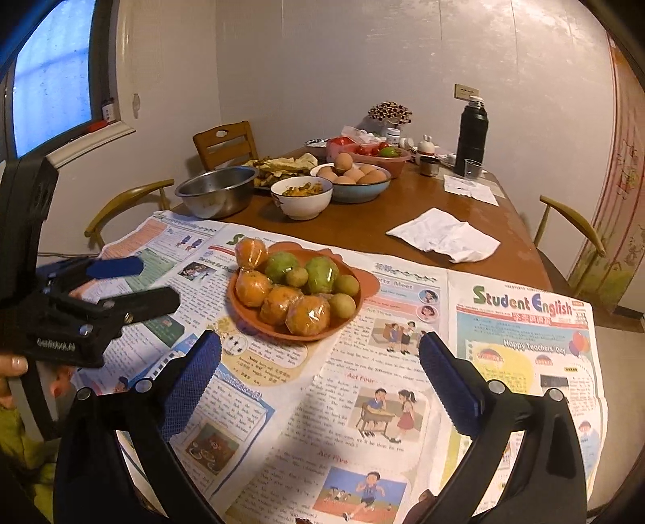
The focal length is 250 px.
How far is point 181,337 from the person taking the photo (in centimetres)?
24.0

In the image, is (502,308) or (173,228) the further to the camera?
(173,228)

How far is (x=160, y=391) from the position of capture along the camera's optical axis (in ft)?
0.204

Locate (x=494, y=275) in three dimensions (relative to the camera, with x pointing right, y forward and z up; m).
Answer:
(0.267, 0.310, -0.014)

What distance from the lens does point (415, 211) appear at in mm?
477

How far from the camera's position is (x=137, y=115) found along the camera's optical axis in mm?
735

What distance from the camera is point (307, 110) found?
1089 millimetres

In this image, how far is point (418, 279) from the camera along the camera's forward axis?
12.20 inches

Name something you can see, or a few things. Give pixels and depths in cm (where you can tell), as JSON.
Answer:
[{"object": "black thermos", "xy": [472, 137], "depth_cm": 61.9}, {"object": "steel bowl", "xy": [218, 196], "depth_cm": 41.7}, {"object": "terracotta bowl", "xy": [278, 329]}, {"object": "white cloth", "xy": [444, 236], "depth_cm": 38.5}]

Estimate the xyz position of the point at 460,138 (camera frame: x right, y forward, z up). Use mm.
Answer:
(483, 662, 435)

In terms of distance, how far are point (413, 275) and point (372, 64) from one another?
42.90 inches

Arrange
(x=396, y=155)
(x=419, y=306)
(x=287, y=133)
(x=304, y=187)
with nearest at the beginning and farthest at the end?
1. (x=419, y=306)
2. (x=304, y=187)
3. (x=396, y=155)
4. (x=287, y=133)

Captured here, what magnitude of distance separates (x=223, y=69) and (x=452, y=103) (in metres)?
1.250

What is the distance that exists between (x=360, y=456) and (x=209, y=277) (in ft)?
0.930

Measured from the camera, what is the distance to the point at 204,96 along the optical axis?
105.7cm

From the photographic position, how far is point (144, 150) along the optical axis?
0.857 meters

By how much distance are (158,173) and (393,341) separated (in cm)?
127.5

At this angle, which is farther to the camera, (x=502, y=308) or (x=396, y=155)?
(x=396, y=155)
